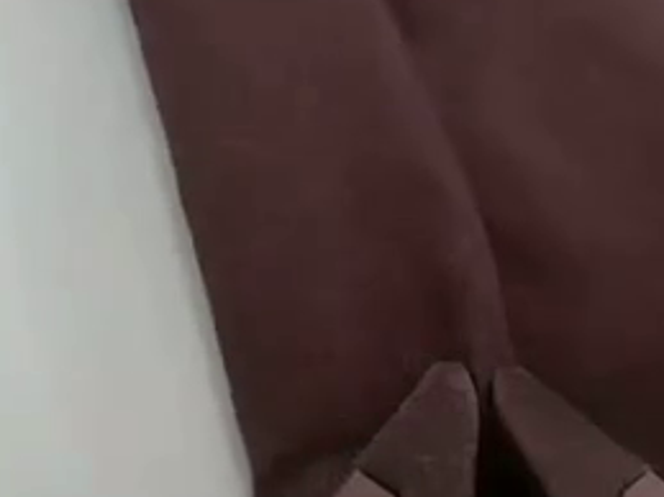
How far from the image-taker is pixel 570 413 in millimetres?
86

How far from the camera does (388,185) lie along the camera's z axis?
0.16 m

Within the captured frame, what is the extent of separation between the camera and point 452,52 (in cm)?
18.3

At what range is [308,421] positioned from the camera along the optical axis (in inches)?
5.72

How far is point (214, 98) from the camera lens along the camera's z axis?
182mm

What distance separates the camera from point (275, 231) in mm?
164

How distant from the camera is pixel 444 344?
14.7cm

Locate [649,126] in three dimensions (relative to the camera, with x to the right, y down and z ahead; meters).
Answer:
(0.066, -0.025, 0.169)

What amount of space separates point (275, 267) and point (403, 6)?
0.07 metres

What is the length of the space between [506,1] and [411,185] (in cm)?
5.6

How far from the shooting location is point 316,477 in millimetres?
140

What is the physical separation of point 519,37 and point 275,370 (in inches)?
3.63

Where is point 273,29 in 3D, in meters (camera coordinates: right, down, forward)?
(-0.013, -0.049, 0.188)

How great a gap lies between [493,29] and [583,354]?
7.9 centimetres

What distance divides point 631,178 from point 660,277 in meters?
0.02

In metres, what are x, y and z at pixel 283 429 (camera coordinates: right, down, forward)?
(-0.008, 0.032, 0.146)

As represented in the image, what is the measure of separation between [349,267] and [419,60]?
0.175ft

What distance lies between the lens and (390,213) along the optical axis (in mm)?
161
